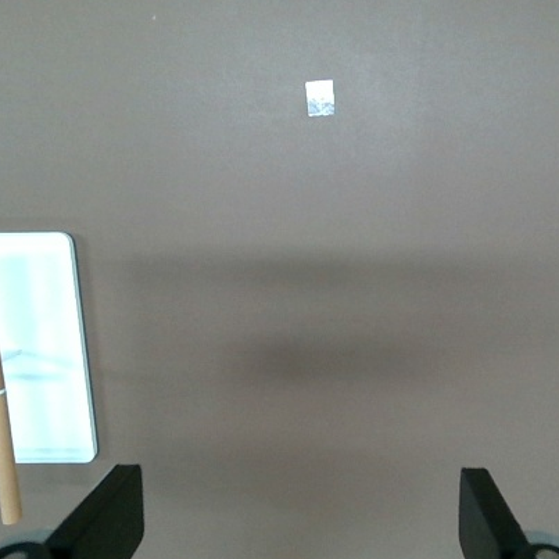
**How far in front of the end effector tip, along its axis, is the small white tag? Round it.**
13 inches

**in gripper frame, up/down to the small white tag? Round it.**
Up: 8 inches

